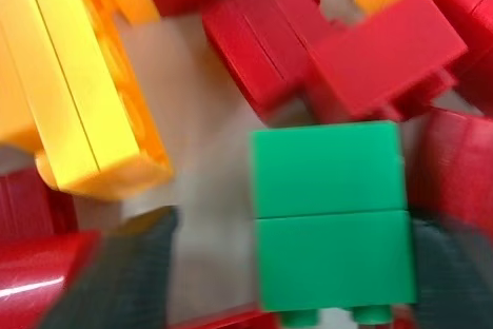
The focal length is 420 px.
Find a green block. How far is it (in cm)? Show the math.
Pixel: (310, 171)
Edge pixels: (252, 174), (403, 164)
Apparent size = sqrt((403 - 252)**2 + (174 - 164)**2) = 151 px
Actual size ~ 3.2 cm
Distance = focal length * actual size / apparent size = 420 * 3.2 / 151 = 8.9 cm
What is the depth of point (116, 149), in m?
0.08
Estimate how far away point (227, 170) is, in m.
0.11
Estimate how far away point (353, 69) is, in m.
0.09
